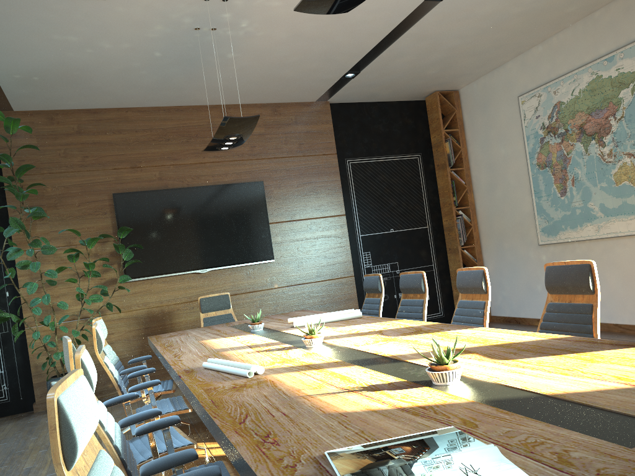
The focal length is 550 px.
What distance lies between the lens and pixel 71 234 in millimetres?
6966

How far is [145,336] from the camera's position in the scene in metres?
7.22

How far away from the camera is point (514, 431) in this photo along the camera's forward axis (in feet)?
4.98

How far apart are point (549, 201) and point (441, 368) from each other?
19.3ft

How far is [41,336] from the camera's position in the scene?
22.3 feet

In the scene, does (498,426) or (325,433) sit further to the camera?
(325,433)

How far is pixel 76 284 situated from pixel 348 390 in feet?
18.6

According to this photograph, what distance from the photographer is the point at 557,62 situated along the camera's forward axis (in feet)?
22.5

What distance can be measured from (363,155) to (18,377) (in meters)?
5.67

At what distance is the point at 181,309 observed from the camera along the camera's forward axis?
740 centimetres

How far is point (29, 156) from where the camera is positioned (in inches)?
269

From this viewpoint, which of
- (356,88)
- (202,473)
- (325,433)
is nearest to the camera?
(325,433)

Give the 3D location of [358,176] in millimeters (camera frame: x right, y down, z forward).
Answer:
(630, -1352, 8527)

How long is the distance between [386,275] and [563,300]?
5181mm

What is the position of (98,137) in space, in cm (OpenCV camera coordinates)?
(-285, -163, 713)

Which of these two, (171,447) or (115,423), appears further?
(171,447)

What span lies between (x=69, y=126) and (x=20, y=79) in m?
1.16

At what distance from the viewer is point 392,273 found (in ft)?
28.4

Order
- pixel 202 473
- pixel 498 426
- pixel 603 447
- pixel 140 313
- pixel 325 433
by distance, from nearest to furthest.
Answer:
pixel 603 447, pixel 498 426, pixel 325 433, pixel 202 473, pixel 140 313

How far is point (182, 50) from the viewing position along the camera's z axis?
5.72m

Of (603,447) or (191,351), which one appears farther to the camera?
(191,351)

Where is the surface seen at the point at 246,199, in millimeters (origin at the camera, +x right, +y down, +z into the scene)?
(-998, -901, 7720)

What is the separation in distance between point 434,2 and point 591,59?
7.39 feet
